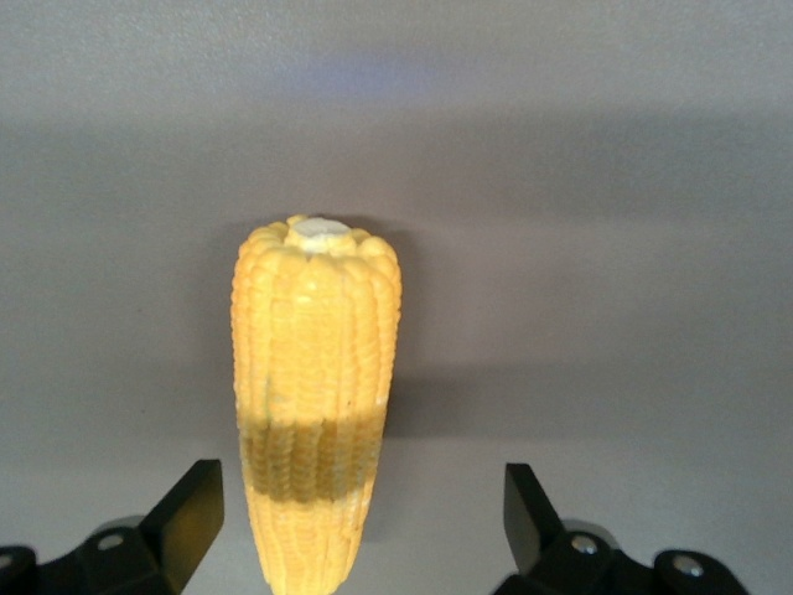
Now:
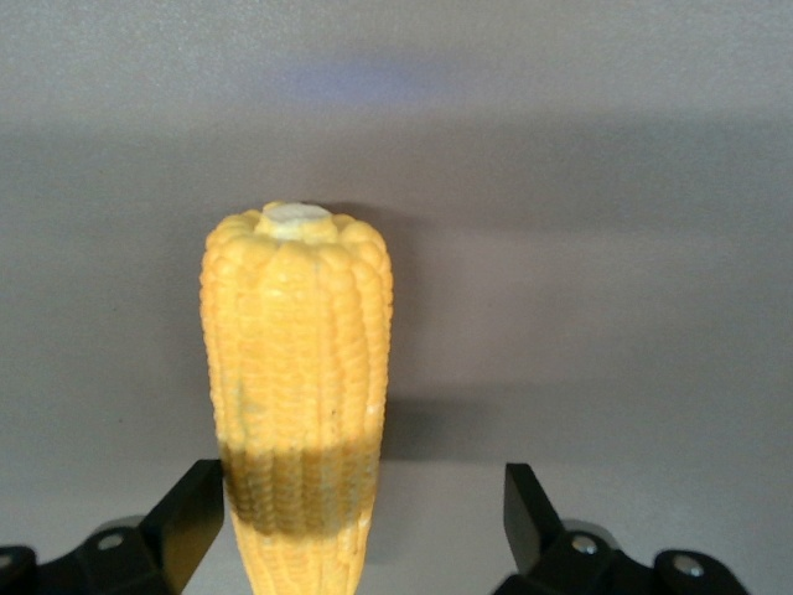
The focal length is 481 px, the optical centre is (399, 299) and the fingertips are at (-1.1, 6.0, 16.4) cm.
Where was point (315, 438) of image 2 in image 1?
[332, 425]
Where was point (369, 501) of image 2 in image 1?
[371, 482]
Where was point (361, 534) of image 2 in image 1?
[362, 513]
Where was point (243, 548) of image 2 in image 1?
[257, 524]
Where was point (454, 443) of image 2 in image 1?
[452, 421]
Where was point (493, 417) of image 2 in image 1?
[489, 397]
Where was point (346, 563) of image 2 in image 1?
[348, 538]
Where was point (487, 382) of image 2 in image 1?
[484, 365]
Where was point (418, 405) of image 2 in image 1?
[418, 386]
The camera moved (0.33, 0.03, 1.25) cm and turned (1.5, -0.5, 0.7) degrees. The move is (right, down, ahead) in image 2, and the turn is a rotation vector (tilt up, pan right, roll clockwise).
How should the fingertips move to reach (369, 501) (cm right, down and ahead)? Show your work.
Match in image 1: (371, 482)
Lens distortion: small
With the camera's turn undone = (371, 482) rotated by (-1.5, 0.5, -0.7) degrees = (377, 497)
Disparity in x = 377 - 369 = 8 px, too small to triangulate
Depth ~ 15.1 cm
Right of the camera = (x - centre x) * depth / focal length = (369 - 399) * 15.1 / 481 = -0.9 cm
Down from the camera = (y - centre y) * depth / focal length = (501 - 299) * 15.1 / 481 = 6.3 cm
Offset = (right, down, depth) - fingertips = (-0.9, 6.3, 15.1) - (-1.1, 6.0, 16.4) = (0.2, 0.3, -1.3) cm
Is that point where the fingertips would close? yes
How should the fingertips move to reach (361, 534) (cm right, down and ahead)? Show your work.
Match in image 1: (362, 513)
Lens distortion: small
With the camera's turn undone = (362, 513) rotated by (-1.5, 0.5, -0.7) degrees = (369, 529)
Disparity in x = 369 - 361 = 8 px, too small to triangulate
Depth ~ 15.4 cm
Right of the camera = (x - centre x) * depth / focal length = (361 - 399) * 15.4 / 481 = -1.2 cm
Down from the camera = (y - centre y) * depth / focal length = (534 - 299) * 15.4 / 481 = 7.5 cm
Offset = (right, down, depth) - fingertips = (-1.2, 7.5, 15.4) - (-1.1, 6.0, 16.4) = (-0.1, 1.5, -1.0) cm
Is that point where the fingertips would close? maybe
